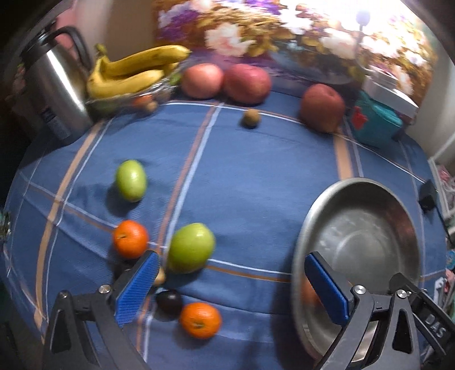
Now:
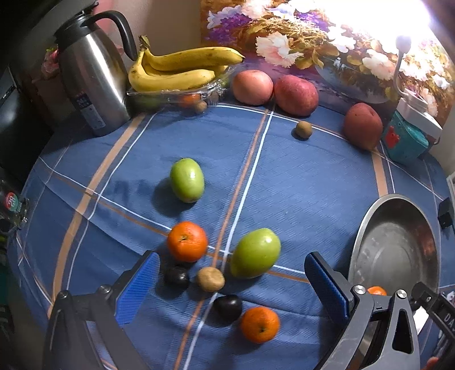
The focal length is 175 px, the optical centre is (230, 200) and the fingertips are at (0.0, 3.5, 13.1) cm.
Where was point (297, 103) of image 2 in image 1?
[245, 91]
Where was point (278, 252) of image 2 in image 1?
[213, 246]
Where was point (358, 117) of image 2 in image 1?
[313, 98]
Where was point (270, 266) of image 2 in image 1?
[204, 261]
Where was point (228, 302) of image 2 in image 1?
[167, 297]
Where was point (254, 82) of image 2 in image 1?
[201, 76]
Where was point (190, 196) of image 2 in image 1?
[132, 195]
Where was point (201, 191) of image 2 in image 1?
[143, 190]
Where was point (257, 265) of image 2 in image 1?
[188, 261]
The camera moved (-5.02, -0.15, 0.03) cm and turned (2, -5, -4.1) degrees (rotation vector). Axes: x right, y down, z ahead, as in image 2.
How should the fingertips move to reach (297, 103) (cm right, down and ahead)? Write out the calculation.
Match in image 1: (245, 91)
Lens distortion: too large to triangulate
Depth ≈ 23.0 cm
Right of the camera ≈ 10.5 cm
Down from the camera ≈ -15.3 cm
From the fingertips = (right, down, depth) - fingertips = (10.5, -15.3, 23.0) - (0.0, 3.5, 13.1) = (10.5, -18.8, 9.9) cm
Is that point where the fingertips would close? no
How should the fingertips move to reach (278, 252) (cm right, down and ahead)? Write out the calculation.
Match in image 1: (213, 246)
Lens distortion: too large to triangulate
Depth ≈ 14.7 cm
Right of the camera ≈ 4.3 cm
Down from the camera ≈ 4.6 cm
From the fingertips = (right, down, depth) - fingertips = (4.3, 4.6, 14.7) - (0.0, 3.5, 13.1) = (4.3, 1.1, 1.6) cm
Is that point where the fingertips would close? maybe
